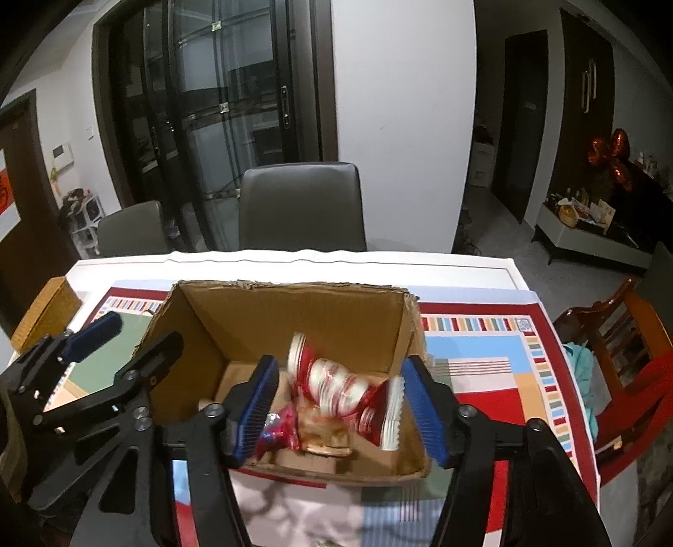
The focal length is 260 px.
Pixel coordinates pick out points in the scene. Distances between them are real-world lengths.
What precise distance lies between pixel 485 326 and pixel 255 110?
1.307 m

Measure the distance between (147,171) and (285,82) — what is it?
132.9cm

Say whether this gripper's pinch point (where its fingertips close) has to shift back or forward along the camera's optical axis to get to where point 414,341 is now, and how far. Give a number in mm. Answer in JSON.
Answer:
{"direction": "forward", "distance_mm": 58}

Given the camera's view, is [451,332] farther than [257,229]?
No

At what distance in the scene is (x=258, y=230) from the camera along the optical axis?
2.495ft

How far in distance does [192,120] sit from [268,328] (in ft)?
4.700

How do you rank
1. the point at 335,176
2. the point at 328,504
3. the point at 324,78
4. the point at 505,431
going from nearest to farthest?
the point at 505,431, the point at 328,504, the point at 335,176, the point at 324,78

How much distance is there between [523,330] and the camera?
1.140 ft

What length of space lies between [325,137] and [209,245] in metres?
1.059

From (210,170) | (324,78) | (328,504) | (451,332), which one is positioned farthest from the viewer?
(210,170)

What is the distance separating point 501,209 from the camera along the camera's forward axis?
2.351 meters

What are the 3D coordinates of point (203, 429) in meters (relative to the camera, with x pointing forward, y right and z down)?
(0.066, -0.044, 0.045)

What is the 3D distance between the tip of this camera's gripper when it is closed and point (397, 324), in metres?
0.121

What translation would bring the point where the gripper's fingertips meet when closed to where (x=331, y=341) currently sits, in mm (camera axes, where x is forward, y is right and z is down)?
(137, -10, 17)

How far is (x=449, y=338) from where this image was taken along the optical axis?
0.352m

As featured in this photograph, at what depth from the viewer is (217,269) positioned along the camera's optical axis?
0.505 m

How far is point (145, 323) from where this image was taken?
392 millimetres

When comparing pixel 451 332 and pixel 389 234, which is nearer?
pixel 451 332

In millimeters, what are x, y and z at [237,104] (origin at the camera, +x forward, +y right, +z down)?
(978, -516, -924)

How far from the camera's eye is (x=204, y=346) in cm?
27.7

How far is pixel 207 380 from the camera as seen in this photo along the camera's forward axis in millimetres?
276

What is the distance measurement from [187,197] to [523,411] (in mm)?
1862

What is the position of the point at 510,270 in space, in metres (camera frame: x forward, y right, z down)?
(0.463, 0.361, -0.040)

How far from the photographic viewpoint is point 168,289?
46.2 cm

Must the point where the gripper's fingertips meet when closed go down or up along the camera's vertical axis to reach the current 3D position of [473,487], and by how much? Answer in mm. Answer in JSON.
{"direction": "down", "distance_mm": 16}

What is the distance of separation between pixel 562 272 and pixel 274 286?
90.08 inches
